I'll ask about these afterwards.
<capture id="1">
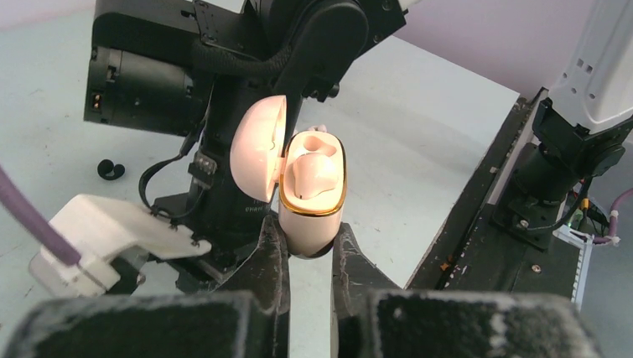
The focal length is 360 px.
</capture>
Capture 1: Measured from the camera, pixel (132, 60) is 0.171 m away.
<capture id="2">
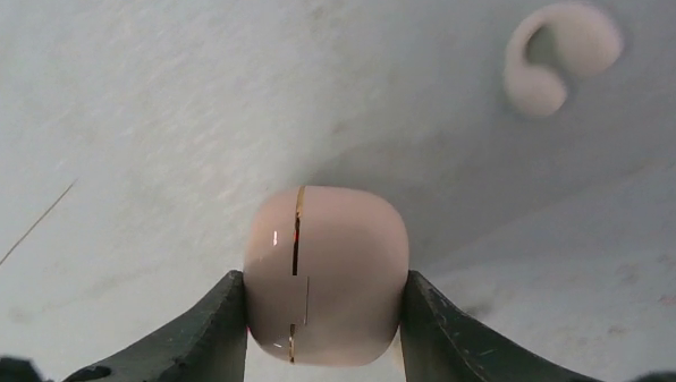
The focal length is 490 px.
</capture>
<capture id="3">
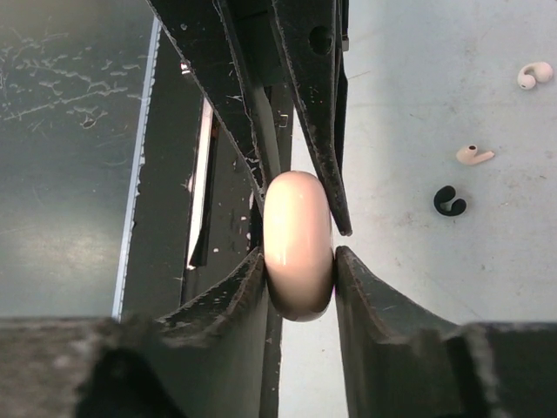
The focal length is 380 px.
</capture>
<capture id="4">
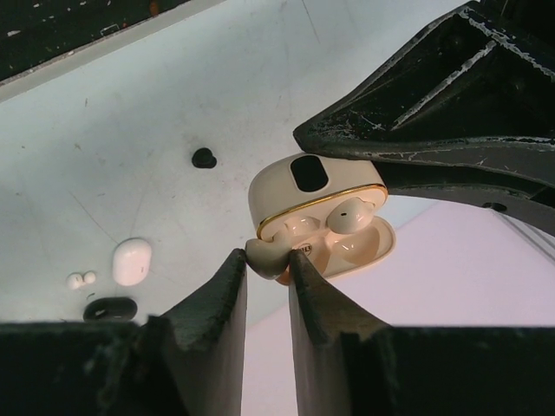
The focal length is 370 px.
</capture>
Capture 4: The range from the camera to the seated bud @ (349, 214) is 0.142 m.
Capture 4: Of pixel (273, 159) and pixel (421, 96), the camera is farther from pixel (273, 159).
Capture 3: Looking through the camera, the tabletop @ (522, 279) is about 0.289 m away.
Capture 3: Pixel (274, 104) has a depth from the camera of 0.377 m.
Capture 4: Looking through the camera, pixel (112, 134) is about 0.293 m away.
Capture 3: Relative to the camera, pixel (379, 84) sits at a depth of 0.352 m.
